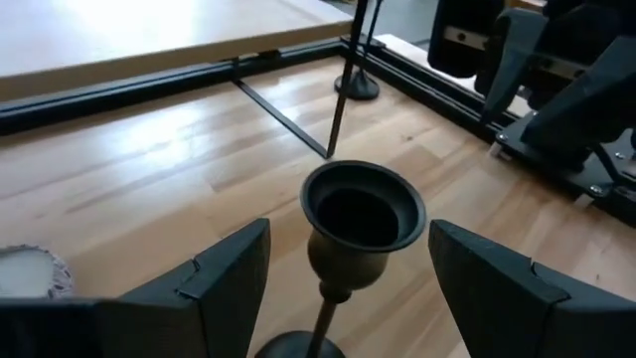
How far past the fingertips, in the pointing direction, is the black candlestick near (363, 90)?
(a) 21 cm (b) 72 cm (c) 134 cm (d) 39 cm
-> d
Let me know the depth of the black candle stick holder near (363, 205).
(a) 11 cm (b) 39 cm (c) 20 cm
-> a
how much do i slide the jaws over and up or down so they're lined up on the black candlestick near (363, 90)
(a) right: 5 cm, up: 2 cm (b) left: 5 cm, up: 2 cm
-> a
I want to point straight at the black candle stick holder near (363, 205). In my camera view, up or down?
(a) down (b) up
-> b
